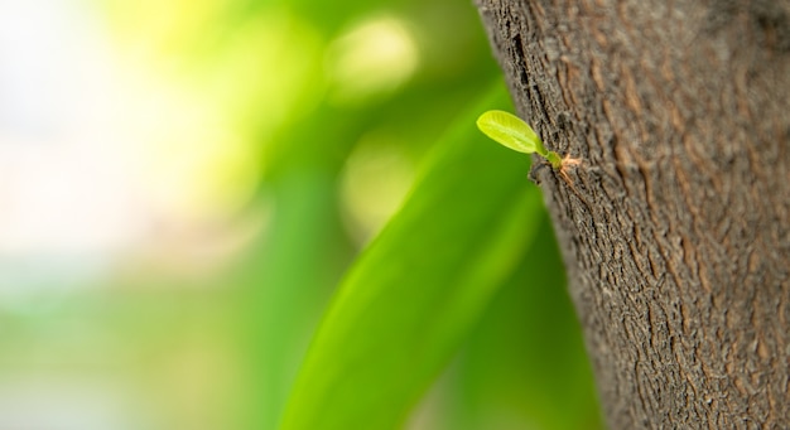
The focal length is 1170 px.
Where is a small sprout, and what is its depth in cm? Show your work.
Position in the image: (521, 139)
Opposite edges: (481, 115), (576, 165)
Apparent size = sqrt((576 - 481)^2 + (165 - 115)^2) = 107 px
Actual size: about 2.4 cm
Depth = focal length * actual size / apparent size = 1170 * 2.4 / 107 = 26.2 cm
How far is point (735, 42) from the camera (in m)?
0.240
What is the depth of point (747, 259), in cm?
25.1
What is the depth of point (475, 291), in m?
0.362
